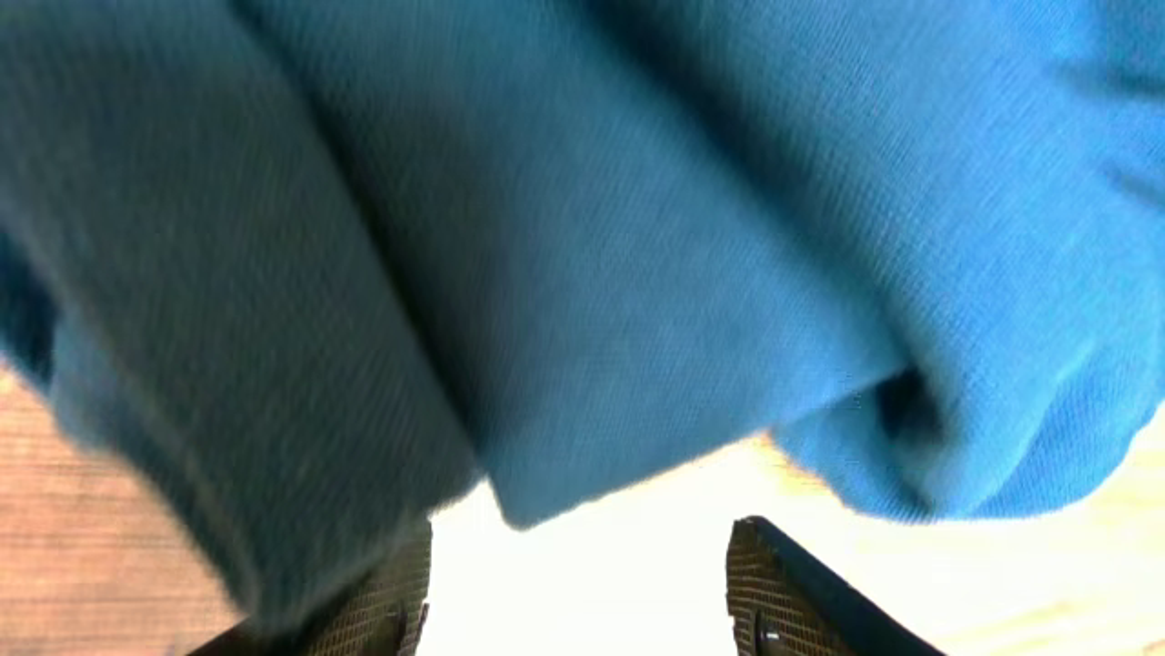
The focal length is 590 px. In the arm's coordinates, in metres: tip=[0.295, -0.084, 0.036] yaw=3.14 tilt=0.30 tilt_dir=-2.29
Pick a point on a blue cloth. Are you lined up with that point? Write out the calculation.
Blue cloth: at (528, 243)
Where the gripper would land: (562, 492)
Error right in the picture: about -0.005 m
Error up in the picture: about 0.045 m
Picture right, in the arm's axes = (cos(yaw), sin(yaw)) = (cos(3.14), sin(3.14)) = (-1.000, 0.002)
Picture up, in the arm's axes = (-sin(yaw), cos(yaw)) = (-0.002, -1.000)
Move = error right * picture right + error up * picture up = -0.005 * (-1.000, 0.002) + 0.045 * (-0.002, -1.000) = (0.005, -0.045) m
Target = tip + move = (0.295, -0.084) + (0.005, -0.045) = (0.300, -0.129) m
Distance to move = sqrt(0.005^2 + (-0.045)^2) = 0.045 m
Lined up (within 0.02 m)? 0.045 >= 0.02, so no
